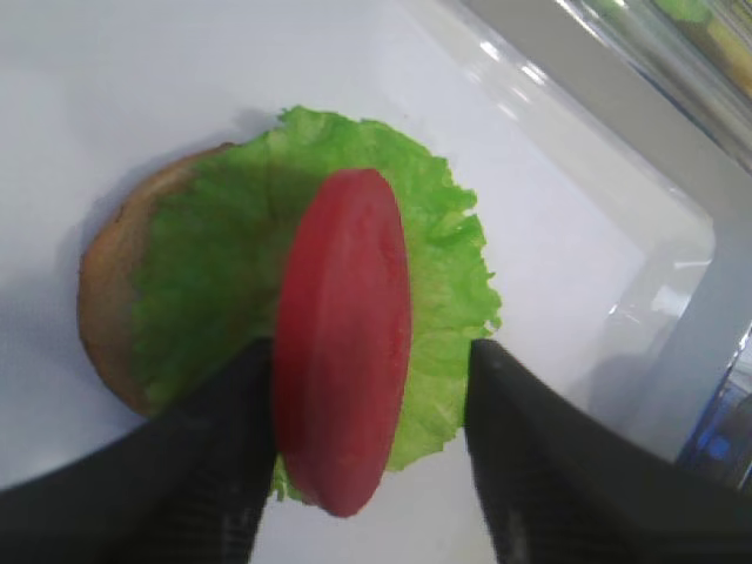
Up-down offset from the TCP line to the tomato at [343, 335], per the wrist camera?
1.5 centimeters up
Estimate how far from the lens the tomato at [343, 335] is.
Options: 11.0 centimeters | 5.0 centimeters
11.0 centimeters
